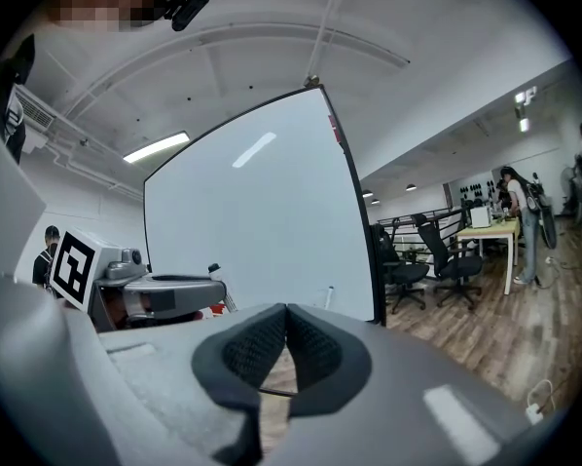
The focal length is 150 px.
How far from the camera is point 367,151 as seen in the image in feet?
8.927

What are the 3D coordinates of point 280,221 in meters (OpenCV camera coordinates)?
(-0.034, -0.037, 0.487)

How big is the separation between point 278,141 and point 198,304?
0.538 meters

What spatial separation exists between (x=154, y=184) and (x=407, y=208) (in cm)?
511.7

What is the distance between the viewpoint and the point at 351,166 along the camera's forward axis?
16.76 inches

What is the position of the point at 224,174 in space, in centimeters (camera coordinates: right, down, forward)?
(-26.9, -23.8, 53.9)

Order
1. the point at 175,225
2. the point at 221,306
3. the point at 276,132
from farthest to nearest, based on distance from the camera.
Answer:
1. the point at 175,225
2. the point at 221,306
3. the point at 276,132

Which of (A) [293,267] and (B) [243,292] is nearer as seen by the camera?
(A) [293,267]

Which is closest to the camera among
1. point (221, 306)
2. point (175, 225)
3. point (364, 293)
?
point (364, 293)

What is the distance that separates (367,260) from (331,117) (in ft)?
1.647

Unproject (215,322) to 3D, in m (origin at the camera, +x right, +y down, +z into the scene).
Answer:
(-0.040, 0.048, 0.067)

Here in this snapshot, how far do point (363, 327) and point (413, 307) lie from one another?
219.2 cm

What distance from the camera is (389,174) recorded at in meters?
3.522

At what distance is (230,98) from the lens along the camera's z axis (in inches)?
74.47

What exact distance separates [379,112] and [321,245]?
126.68 inches

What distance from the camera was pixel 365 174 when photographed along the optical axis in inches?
118.53

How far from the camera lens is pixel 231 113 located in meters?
2.203

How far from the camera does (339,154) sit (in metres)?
0.433

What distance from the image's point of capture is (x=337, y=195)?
44.1 cm

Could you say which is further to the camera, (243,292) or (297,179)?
(243,292)

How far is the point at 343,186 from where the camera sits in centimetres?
43.5

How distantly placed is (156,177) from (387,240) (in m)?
2.725
